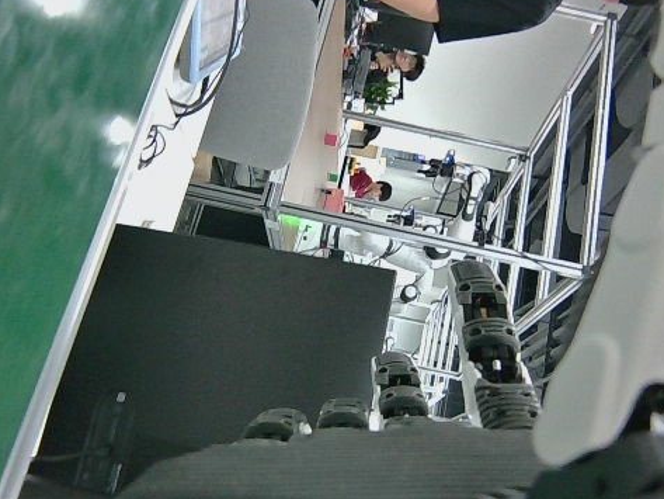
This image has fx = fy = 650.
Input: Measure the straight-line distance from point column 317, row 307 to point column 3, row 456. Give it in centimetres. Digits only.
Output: 45.0
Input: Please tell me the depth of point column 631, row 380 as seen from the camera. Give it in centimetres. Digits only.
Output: 7.4
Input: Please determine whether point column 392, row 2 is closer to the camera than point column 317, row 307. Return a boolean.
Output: False
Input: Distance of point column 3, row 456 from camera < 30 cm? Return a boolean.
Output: True
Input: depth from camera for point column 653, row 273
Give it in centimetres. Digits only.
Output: 7.6
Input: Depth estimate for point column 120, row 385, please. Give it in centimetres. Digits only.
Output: 65.5
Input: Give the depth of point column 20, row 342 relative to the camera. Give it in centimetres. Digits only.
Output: 21.0
